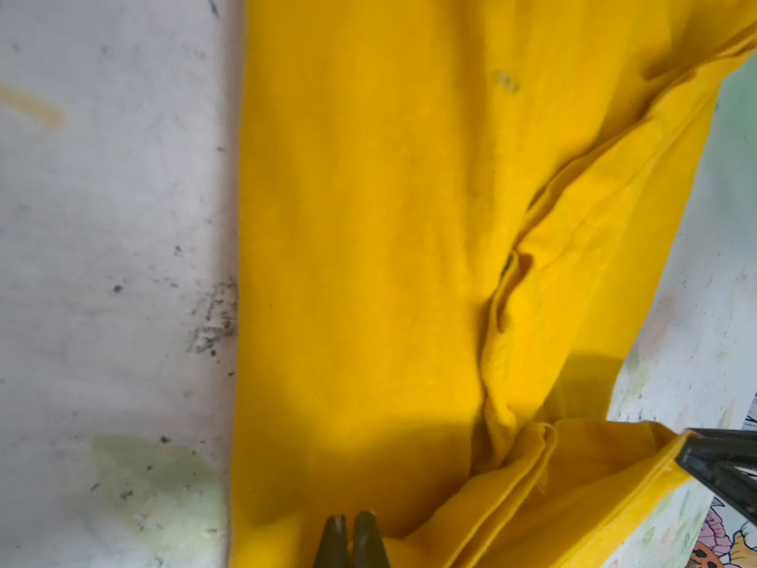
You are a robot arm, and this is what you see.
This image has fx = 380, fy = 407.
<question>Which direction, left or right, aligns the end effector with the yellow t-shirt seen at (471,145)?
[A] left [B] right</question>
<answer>B</answer>
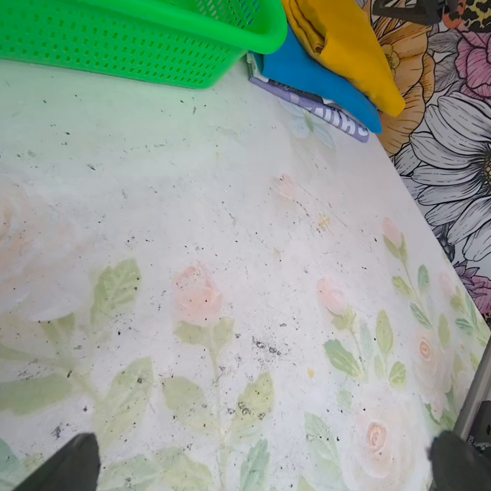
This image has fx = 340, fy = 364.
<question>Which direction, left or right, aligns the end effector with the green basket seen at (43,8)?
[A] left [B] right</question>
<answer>A</answer>
